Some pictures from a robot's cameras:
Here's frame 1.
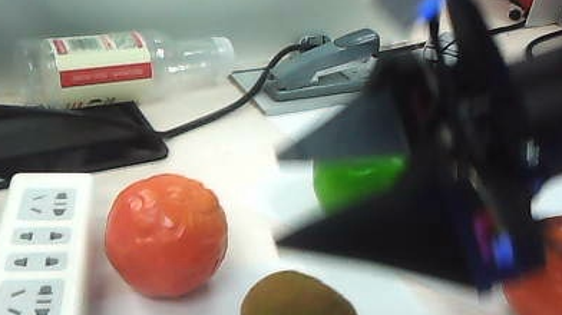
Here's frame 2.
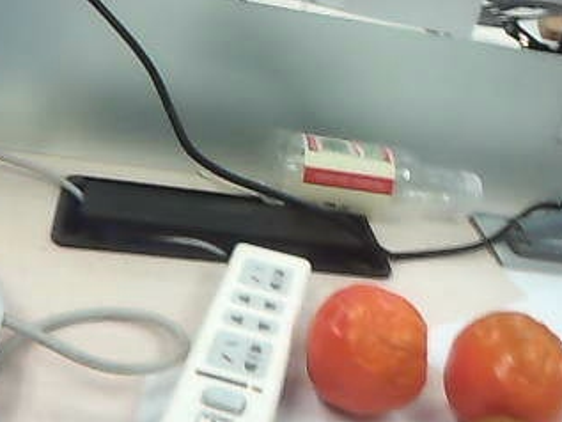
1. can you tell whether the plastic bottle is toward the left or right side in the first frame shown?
left
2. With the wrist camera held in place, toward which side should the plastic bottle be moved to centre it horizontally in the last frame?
left
